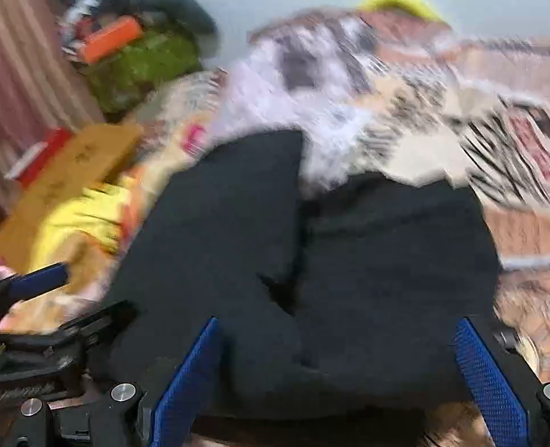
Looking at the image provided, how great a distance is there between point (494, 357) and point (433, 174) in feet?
0.79

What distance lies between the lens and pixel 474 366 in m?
0.08

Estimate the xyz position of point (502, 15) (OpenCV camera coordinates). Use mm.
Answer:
(781, -773, 915)

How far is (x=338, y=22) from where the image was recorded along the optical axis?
0.58 meters

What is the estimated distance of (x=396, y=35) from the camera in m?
0.56

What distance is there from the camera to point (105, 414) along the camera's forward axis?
2.58 inches

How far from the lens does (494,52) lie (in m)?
0.45

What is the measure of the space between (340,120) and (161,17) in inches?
53.66

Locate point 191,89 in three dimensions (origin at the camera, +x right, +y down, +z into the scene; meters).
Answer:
(-0.267, -0.406, 1.012)

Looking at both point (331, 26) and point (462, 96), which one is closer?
point (462, 96)

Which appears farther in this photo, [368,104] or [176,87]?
[176,87]

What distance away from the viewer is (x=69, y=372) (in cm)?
14.9

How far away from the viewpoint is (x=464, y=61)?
0.48 m

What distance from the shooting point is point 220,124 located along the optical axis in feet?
1.88

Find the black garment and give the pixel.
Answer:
(324, 286)

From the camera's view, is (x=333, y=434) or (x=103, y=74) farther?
(x=103, y=74)

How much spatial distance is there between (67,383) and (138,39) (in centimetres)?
151.1

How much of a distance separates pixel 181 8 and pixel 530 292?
1661 mm
